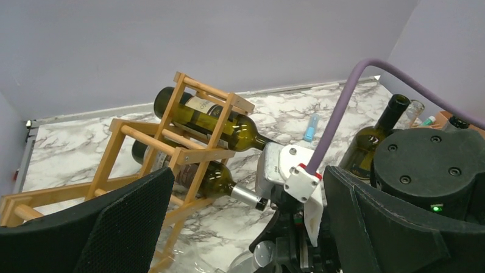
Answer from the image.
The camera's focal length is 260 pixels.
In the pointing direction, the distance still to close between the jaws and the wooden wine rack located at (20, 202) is 0.052m.
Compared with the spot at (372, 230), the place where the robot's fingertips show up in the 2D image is higher.
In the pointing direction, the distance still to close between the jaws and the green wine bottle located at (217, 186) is 0.171m.
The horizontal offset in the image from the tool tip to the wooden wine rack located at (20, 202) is 0.257m left.
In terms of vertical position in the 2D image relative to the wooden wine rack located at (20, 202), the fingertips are further up.
